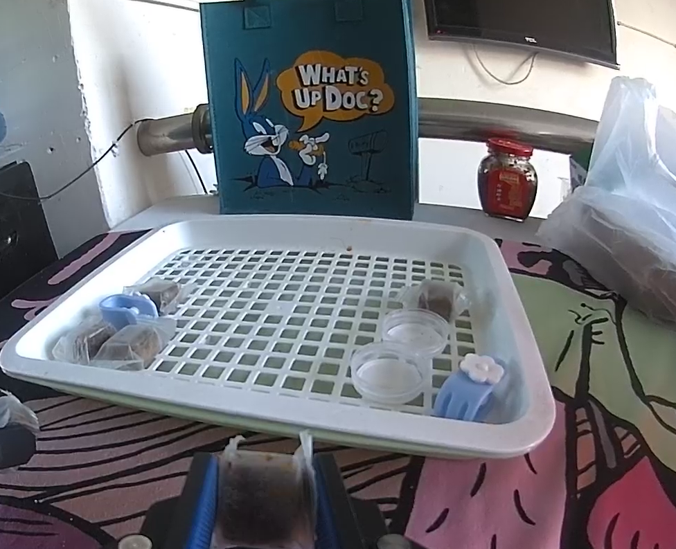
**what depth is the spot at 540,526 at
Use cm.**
Maybe 14.6 cm.

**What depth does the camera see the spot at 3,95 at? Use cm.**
Its depth is about 47.7 cm.

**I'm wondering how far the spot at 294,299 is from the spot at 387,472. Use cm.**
The distance is about 15.5 cm.

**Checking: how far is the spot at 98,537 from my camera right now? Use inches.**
Roughly 5.3 in from the viewpoint.

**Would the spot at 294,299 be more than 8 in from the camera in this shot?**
Yes.

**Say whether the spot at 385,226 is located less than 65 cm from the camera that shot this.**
Yes.

